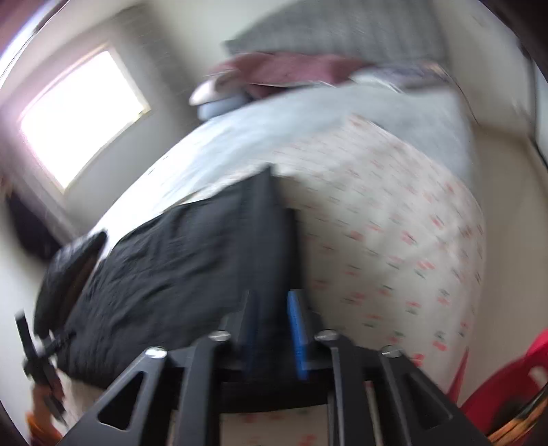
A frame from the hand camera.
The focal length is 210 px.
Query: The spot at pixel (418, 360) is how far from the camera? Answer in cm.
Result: It's 12.3 cm away.
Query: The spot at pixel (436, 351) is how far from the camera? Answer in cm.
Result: It's 11.9 cm away.
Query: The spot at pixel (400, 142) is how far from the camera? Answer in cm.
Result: It's 31.2 cm away.
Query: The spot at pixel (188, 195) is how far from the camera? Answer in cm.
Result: It's 53.2 cm away.
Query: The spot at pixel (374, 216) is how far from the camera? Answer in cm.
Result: It's 24.0 cm away.
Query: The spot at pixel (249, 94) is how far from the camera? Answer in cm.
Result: It's 118.2 cm away.
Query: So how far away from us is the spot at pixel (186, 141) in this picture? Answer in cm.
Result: The depth is 125.2 cm.
